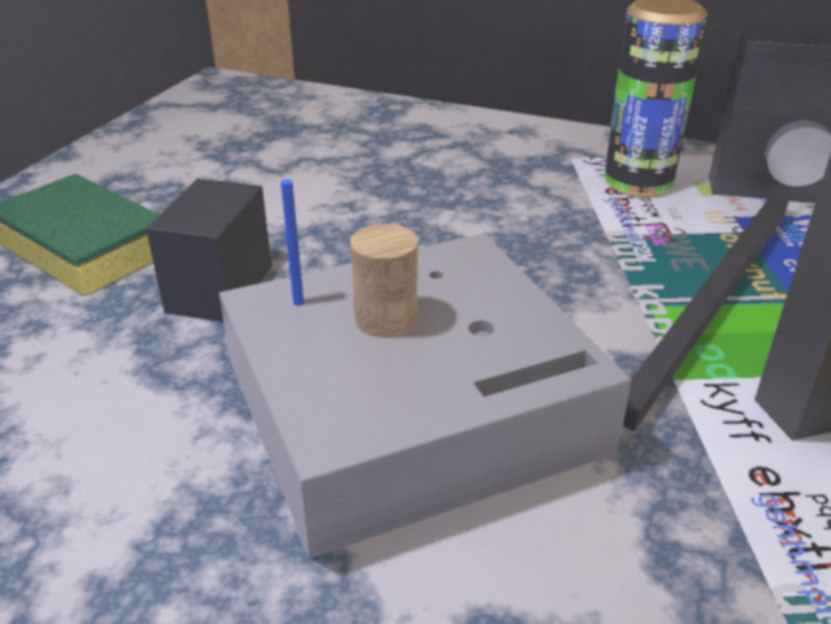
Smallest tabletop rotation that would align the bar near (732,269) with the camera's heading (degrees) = 35
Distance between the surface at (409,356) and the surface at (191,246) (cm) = 15.6
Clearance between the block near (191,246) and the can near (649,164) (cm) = 26.6
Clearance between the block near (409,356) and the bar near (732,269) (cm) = 1.0
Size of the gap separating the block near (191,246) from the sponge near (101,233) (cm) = 2.8
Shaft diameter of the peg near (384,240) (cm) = 3.2
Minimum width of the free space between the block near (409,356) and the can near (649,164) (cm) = 17.8
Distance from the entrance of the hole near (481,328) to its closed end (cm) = 0.7
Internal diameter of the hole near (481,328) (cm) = 1.3
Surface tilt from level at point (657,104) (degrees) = 90
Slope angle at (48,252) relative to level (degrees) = 88
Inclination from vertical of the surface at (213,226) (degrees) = 90
